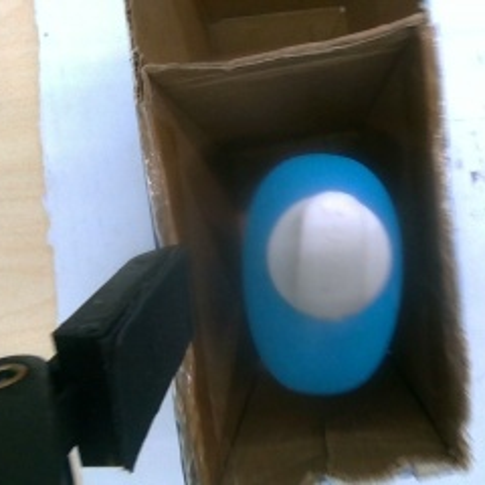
Width of the white cap located at (328, 243) greater than 50 millimetres?

No

Checking: how far is the white cap located at (328, 243) from my camera right now?

Maybe 112 millimetres.

